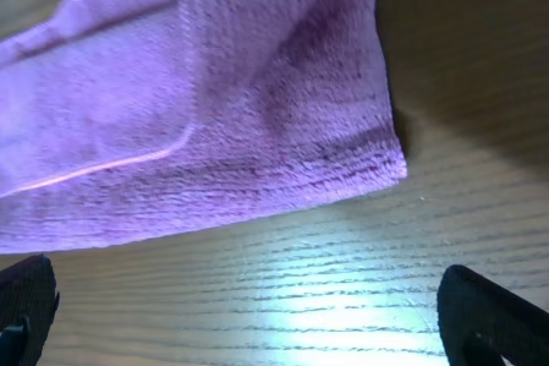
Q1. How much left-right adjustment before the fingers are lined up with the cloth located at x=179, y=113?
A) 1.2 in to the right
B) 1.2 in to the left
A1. B) 1.2 in to the left

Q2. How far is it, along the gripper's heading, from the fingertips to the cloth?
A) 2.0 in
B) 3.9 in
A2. B) 3.9 in

